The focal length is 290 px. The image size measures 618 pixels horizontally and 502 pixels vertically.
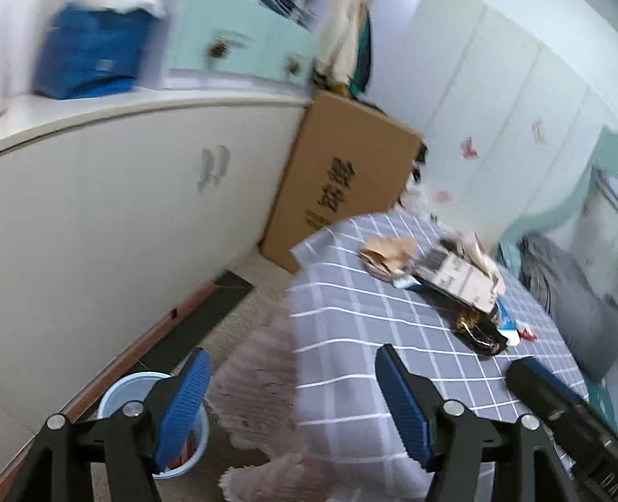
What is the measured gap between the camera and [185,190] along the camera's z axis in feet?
2.206

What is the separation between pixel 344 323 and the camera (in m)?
0.243

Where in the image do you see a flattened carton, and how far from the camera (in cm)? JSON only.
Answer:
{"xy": [461, 278], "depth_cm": 31.2}

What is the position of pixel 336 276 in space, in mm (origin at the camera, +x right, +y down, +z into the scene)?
(28, 26, 294)

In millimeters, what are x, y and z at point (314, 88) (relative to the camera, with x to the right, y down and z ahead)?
(35, -767, 1193)

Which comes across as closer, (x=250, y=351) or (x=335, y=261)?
(x=335, y=261)

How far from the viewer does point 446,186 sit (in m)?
1.604

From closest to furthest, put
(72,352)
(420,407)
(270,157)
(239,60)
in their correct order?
(420,407), (72,352), (239,60), (270,157)

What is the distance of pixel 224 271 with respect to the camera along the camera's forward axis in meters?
1.201

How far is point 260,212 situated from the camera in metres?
1.217

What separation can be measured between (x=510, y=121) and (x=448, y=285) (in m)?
1.647

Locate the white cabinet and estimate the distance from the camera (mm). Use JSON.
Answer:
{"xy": [79, 226], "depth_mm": 400}

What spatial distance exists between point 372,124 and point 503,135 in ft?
3.326

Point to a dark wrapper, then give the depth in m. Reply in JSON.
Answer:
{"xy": [475, 333], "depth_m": 0.284}

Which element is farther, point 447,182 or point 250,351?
point 447,182

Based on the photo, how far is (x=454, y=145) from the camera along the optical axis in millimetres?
1478

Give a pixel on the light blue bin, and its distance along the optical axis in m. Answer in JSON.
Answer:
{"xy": [121, 392], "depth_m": 0.480}

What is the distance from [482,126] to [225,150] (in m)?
1.475

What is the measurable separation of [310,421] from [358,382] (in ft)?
0.151

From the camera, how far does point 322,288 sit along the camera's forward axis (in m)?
0.273

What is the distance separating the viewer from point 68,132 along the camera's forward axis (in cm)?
29.3

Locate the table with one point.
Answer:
[382,338]
